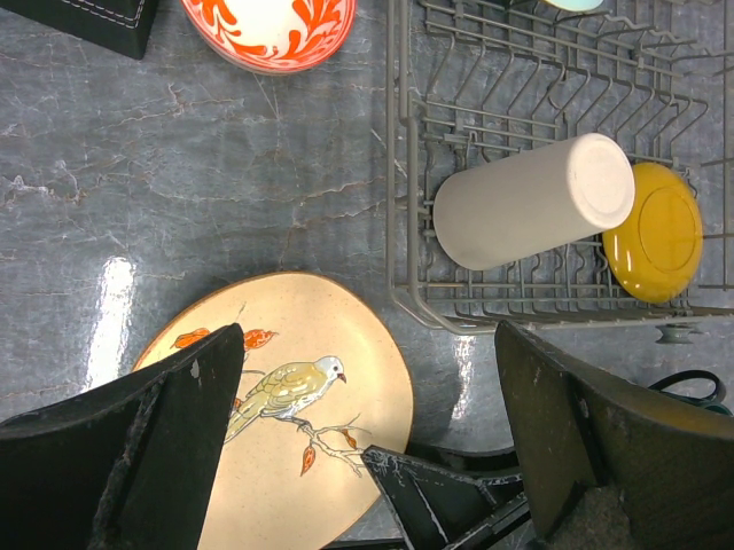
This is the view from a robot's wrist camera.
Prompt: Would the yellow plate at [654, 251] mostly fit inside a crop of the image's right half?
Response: Yes.

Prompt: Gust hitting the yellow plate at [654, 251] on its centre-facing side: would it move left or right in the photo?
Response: Right.

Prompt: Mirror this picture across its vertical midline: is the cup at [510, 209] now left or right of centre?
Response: Left.

